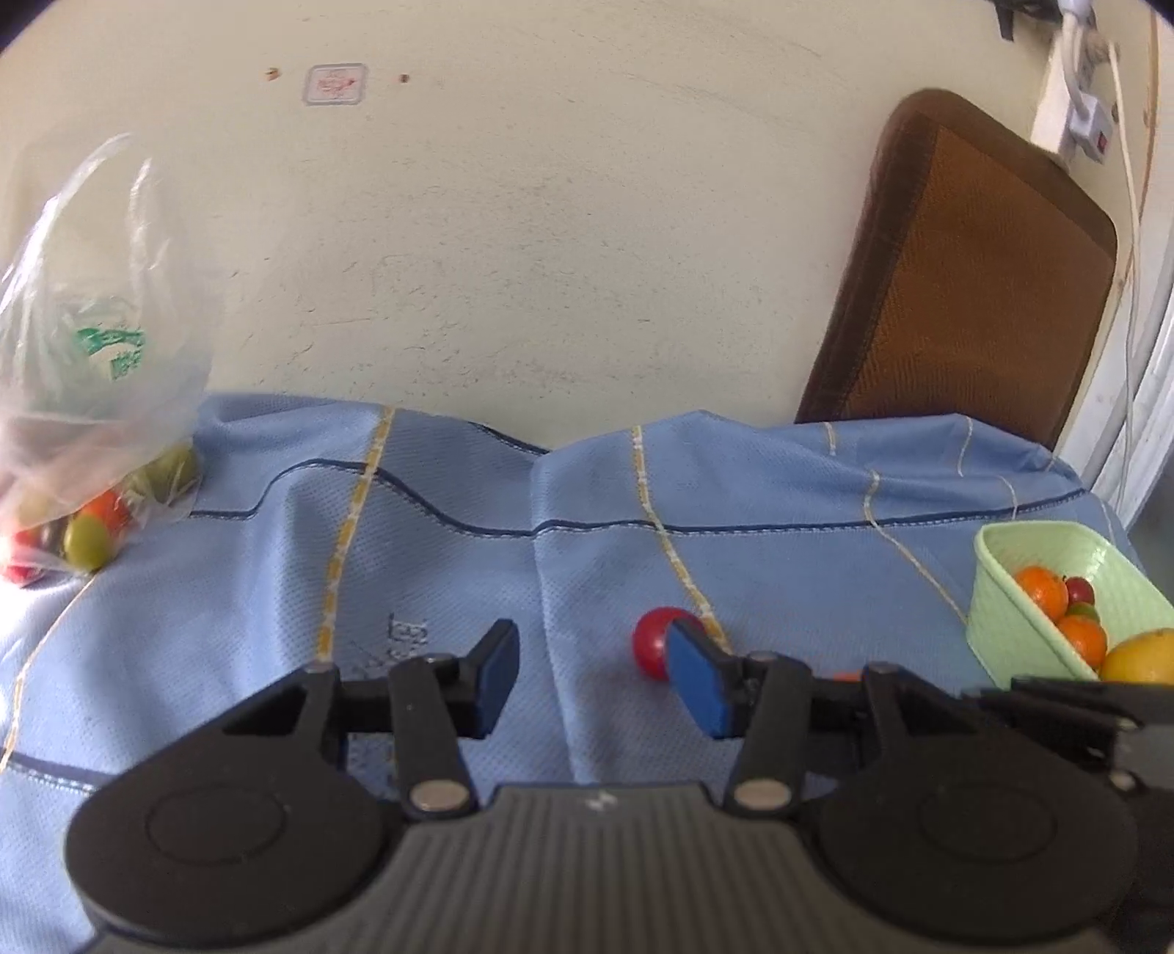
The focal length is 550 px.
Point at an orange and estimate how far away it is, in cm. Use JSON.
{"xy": [1041, 584], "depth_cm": 22.2}
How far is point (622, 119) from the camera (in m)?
0.241
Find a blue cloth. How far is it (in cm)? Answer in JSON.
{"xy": [478, 528], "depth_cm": 25.2}
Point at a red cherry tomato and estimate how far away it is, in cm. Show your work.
Position in the image: (650, 634)
Edges: (641, 669), (678, 607)
Apparent size = √((678 - 641)² + (669 - 607)²) = 72 px
Physical size ≈ 2.6 cm
Distance from the camera = focal length · physical size / apparent size = 550 · 2.6 / 72 = 19.9 cm
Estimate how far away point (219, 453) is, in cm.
24.8
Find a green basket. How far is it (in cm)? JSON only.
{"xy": [1012, 637], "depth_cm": 18.9}
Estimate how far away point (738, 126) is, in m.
0.250
